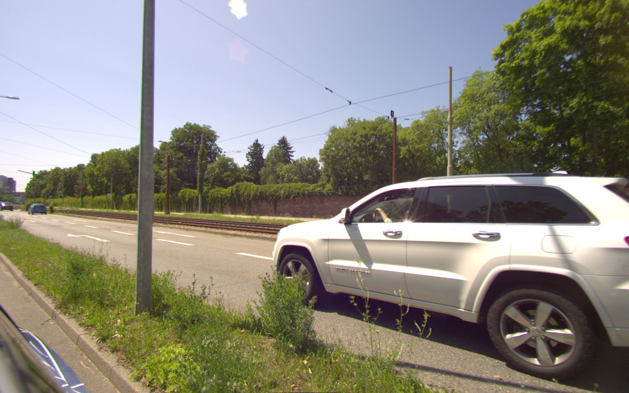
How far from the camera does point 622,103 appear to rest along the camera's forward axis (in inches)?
589

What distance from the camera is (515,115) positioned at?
67.0ft

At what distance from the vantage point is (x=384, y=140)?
23.8m

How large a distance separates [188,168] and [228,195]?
16.0 meters

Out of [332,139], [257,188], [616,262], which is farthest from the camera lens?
[257,188]

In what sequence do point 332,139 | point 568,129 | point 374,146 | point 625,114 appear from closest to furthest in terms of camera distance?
1. point 625,114
2. point 568,129
3. point 374,146
4. point 332,139

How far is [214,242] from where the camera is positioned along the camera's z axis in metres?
13.8

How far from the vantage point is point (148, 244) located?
1299 cm

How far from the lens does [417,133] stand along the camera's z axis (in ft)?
76.9

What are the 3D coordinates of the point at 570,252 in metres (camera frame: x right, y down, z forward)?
(2.11, 0.45, 2.65)

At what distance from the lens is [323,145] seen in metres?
27.1

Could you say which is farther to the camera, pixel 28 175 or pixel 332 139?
pixel 28 175

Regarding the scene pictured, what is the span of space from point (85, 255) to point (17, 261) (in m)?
1.77

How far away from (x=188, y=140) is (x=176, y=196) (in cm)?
930

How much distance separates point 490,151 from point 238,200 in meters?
26.5

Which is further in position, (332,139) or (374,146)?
(332,139)

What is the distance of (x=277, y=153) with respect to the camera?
230 feet

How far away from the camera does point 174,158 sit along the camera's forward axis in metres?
50.3

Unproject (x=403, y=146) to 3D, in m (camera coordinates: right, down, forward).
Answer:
(7.01, -3.53, 24.51)

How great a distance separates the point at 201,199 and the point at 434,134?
31.4 m

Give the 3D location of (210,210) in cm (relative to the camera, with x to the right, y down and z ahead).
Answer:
(-1285, 187, 4241)

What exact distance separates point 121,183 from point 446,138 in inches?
2631

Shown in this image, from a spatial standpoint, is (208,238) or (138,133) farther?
(208,238)
